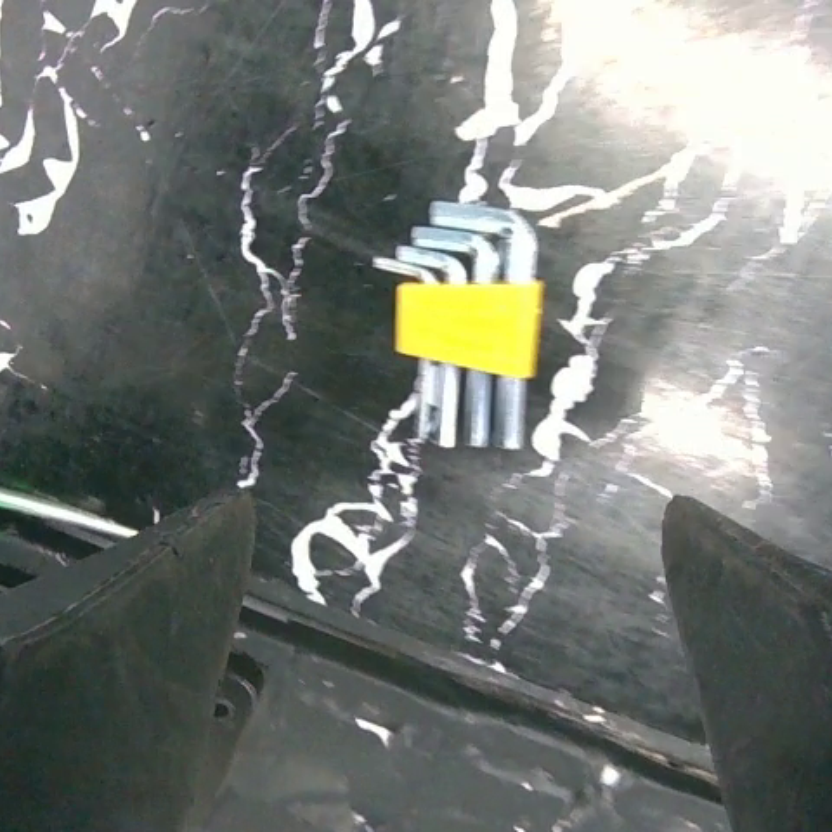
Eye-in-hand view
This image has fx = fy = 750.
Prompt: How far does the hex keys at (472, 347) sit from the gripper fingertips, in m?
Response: 0.051 metres

